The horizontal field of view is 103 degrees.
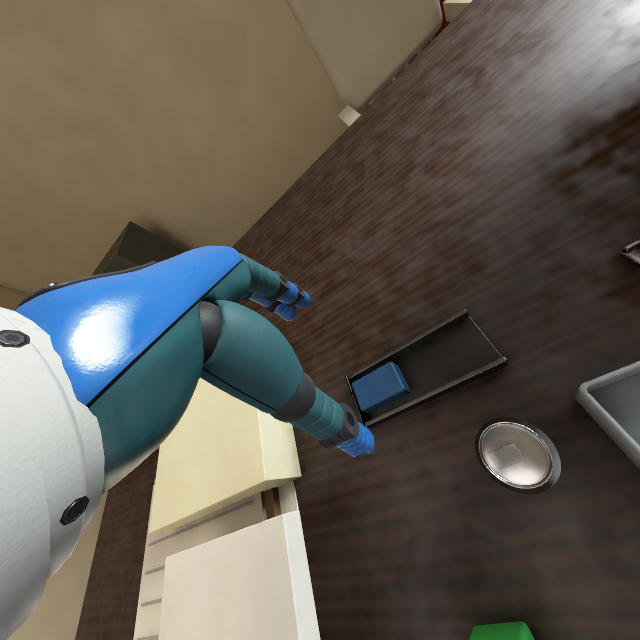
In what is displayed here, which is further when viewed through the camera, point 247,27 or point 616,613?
point 247,27

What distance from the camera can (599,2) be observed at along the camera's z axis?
1.460 feet

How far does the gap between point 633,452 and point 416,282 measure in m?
0.318

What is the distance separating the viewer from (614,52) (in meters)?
0.398

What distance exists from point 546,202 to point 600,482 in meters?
0.366

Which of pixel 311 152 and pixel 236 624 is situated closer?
pixel 236 624

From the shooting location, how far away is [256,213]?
2.411 metres

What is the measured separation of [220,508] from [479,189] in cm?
78.2

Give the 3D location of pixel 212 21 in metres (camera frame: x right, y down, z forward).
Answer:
(-0.631, -1.753, 1.481)

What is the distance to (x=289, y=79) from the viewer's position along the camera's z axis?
1.754 m

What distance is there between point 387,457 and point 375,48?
1.477 metres

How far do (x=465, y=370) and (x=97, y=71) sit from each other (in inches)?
97.79

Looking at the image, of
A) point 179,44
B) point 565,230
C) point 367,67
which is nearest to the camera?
point 565,230

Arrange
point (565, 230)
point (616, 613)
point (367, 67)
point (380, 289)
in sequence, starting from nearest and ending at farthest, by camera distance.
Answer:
point (616, 613) → point (565, 230) → point (380, 289) → point (367, 67)

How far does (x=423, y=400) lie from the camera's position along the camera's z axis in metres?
0.361

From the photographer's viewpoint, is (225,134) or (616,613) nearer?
(616,613)

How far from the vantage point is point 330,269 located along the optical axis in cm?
61.8

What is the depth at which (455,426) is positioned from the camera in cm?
34.3

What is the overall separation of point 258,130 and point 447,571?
8.097 ft

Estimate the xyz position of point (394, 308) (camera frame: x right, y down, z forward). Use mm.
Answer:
(138, -21, 469)

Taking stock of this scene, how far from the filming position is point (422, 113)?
0.624 metres

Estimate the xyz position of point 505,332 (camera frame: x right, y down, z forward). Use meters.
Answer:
(0.256, 0.017, 0.348)

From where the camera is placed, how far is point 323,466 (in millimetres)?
439
